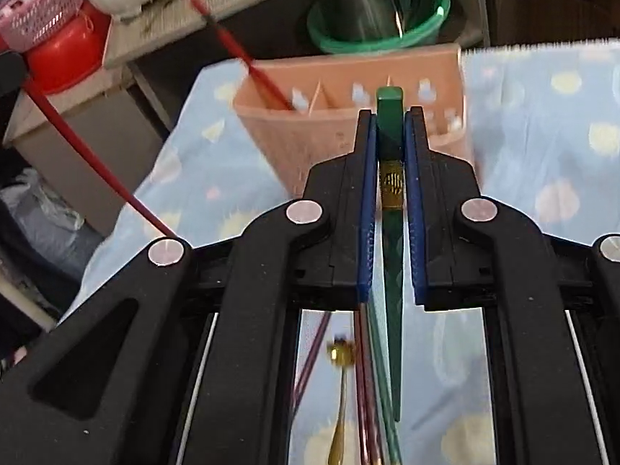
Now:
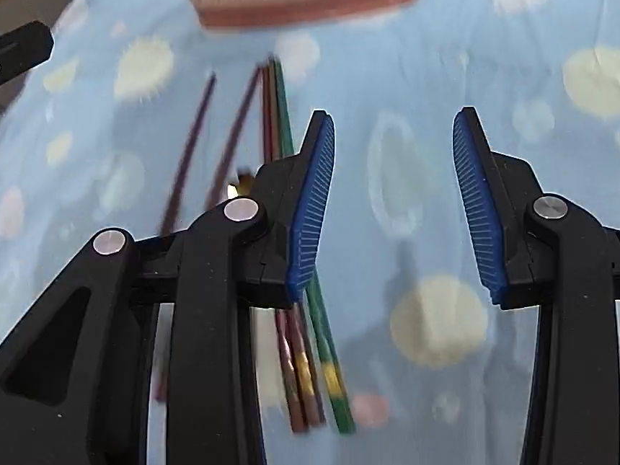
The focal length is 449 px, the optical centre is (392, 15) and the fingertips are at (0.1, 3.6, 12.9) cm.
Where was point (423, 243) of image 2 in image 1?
[468, 390]
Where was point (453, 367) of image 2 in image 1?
out of view
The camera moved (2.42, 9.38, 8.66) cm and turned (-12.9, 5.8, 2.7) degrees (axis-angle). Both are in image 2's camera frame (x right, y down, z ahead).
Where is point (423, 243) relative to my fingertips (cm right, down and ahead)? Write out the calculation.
Same point in image 1: (468, 390)
Lens distortion: too large to triangulate
Depth ≈ 20.5 cm
Right of the camera ≈ 1.5 cm
Down from the camera ≈ 11.5 cm
From the fingertips = (right, down, depth) − fingertips = (1.5, 11.5, 20.5) − (0.1, 3.6, 12.9) = (1.4, 7.9, 7.6) cm
Is that point where the fingertips would close? no
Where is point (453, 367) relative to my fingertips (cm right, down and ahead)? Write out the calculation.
Same point in image 1: out of view, so can't triangulate
Depth ≈ 15.7 cm
Right of the camera ≈ 2.8 cm
Down from the camera ≈ 16.1 cm
From the fingertips = (right, down, depth) − fingertips = (2.8, 16.1, 15.7) − (0.1, 3.6, 12.9) = (2.7, 12.5, 2.8) cm
Is that point where the fingertips would close? no
